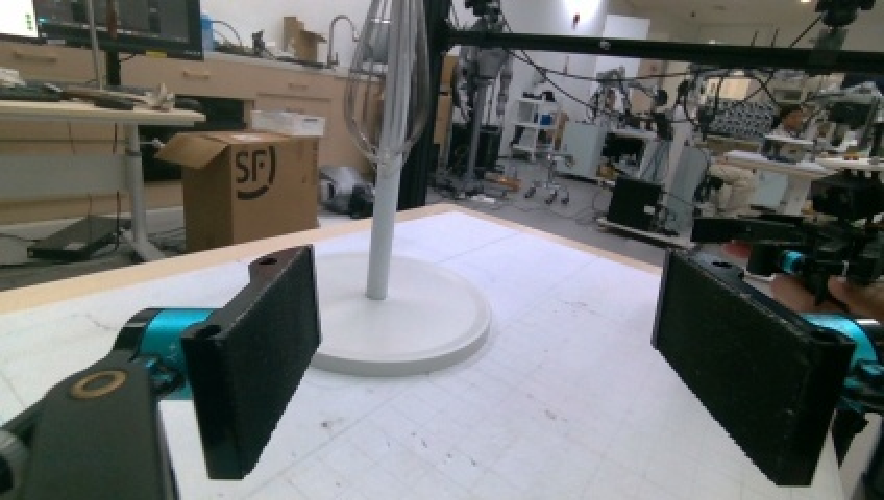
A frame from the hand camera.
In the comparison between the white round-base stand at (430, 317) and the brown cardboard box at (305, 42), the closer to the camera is the white round-base stand.
